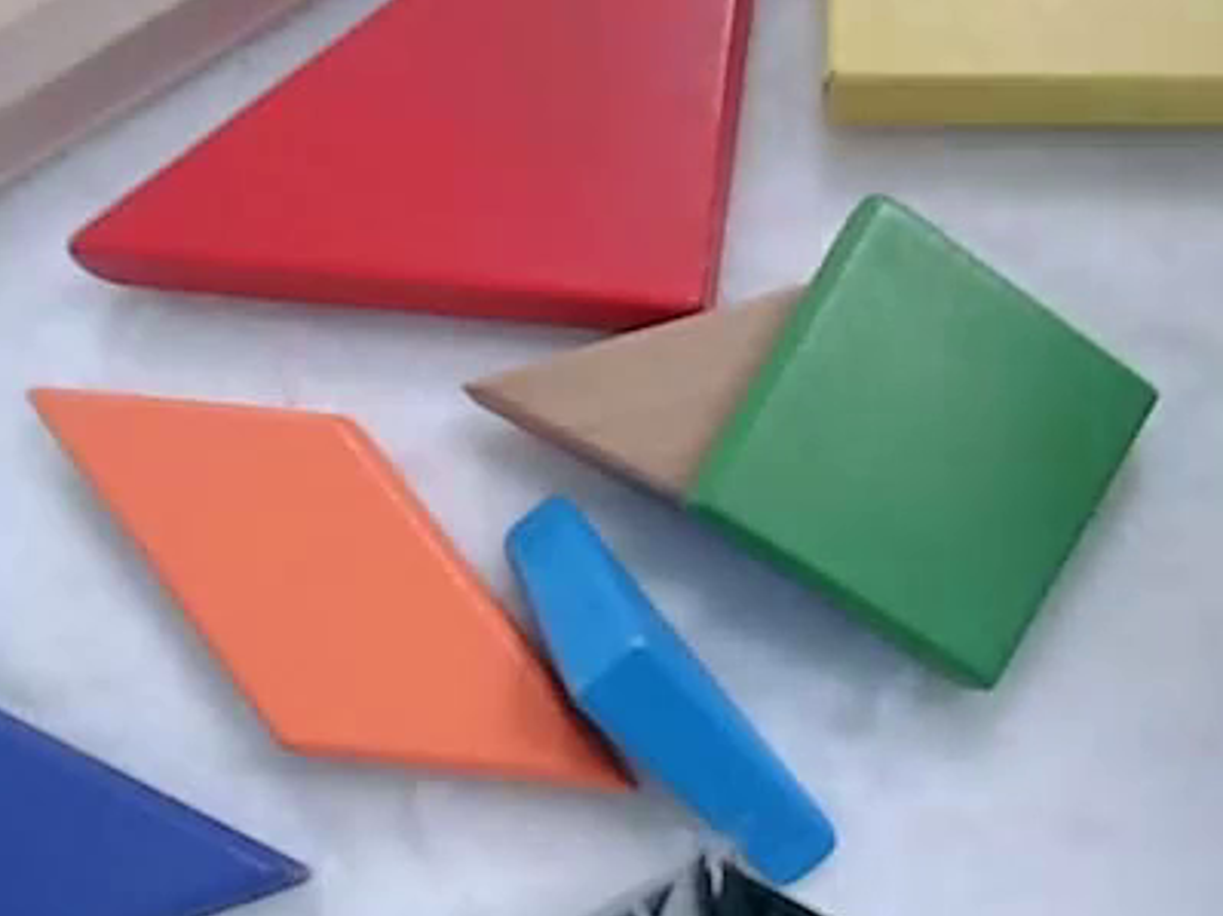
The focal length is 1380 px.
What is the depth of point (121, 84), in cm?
15.5
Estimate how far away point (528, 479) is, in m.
0.150
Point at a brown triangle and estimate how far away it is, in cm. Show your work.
Position in the image: (639, 396)
Edges: (634, 333), (683, 498)
Size in pixels = √((683 − 634)² + (498 − 333)²) = 172 px
Real size ≈ 1.8 cm
Distance = focal length × real size / size in pixels = 1380 × 1.8 / 172 = 14.4 cm
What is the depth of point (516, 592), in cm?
14.9
